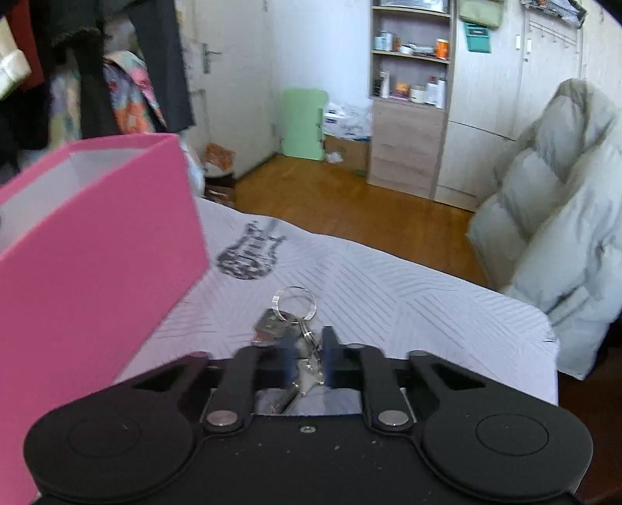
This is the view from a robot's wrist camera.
In this picture, how far from the camera is the point at (256, 240)? Answer: 252 mm
What's the distance to the point at (227, 307) from the camera position? Answer: 199 mm
From this vantage point, how far off is the point at (341, 54)? Answer: 1611 mm
Between the point at (530, 293) and the point at (282, 349), which is nearer the lens? Answer: the point at (282, 349)
